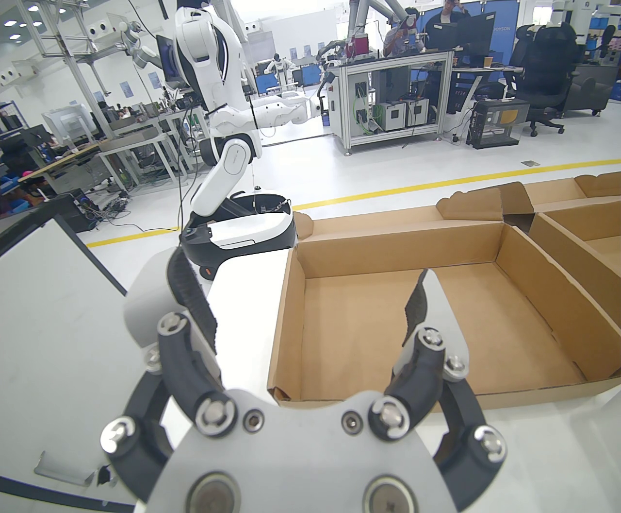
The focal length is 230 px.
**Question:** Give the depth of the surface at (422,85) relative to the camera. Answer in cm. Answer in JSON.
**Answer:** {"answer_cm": 284.2}

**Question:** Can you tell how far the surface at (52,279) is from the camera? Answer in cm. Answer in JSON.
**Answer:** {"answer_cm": 36.9}

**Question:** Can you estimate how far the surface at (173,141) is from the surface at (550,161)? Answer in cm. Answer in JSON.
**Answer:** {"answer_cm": 448.2}

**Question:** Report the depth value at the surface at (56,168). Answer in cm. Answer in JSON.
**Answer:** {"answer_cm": 268.3}

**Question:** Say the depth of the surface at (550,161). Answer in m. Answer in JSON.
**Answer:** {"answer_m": 2.013}

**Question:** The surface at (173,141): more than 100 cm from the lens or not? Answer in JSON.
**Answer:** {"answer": true}

